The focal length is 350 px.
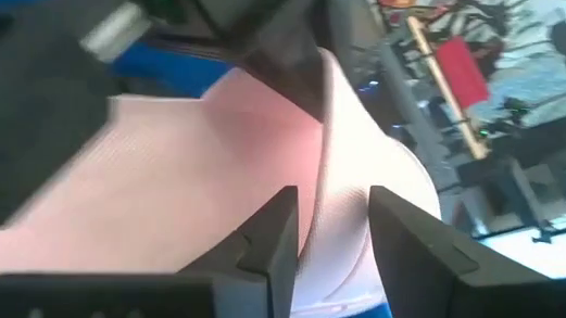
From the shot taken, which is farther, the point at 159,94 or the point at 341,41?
the point at 159,94

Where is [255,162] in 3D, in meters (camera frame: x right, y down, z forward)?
(-0.013, 0.001, 0.171)

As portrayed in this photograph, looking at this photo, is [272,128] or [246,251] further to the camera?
[272,128]

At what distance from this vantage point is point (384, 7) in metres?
4.80

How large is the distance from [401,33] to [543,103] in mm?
1273

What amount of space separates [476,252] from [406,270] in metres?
0.02

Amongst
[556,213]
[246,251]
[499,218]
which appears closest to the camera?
[246,251]

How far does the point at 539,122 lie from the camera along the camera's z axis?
271.9 centimetres

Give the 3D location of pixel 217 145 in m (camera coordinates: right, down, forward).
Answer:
(-0.033, -0.007, 0.180)

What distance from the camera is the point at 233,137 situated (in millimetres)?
177

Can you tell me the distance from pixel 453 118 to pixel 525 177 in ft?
2.29

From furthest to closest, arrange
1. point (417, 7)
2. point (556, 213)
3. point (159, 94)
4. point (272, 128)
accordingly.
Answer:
1. point (417, 7)
2. point (556, 213)
3. point (159, 94)
4. point (272, 128)

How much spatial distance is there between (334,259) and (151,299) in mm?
85

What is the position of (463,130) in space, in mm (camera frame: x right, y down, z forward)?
(1368, -215, 2599)

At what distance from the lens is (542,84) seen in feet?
8.97

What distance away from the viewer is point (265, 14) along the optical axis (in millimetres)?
92

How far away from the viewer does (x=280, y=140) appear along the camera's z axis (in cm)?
16.6

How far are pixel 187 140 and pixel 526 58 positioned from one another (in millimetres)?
3419

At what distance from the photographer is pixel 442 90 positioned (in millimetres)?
2627

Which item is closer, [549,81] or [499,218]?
[549,81]

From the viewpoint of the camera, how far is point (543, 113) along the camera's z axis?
271.0cm

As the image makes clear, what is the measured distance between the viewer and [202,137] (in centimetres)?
18.1

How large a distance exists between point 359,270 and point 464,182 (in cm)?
319.7
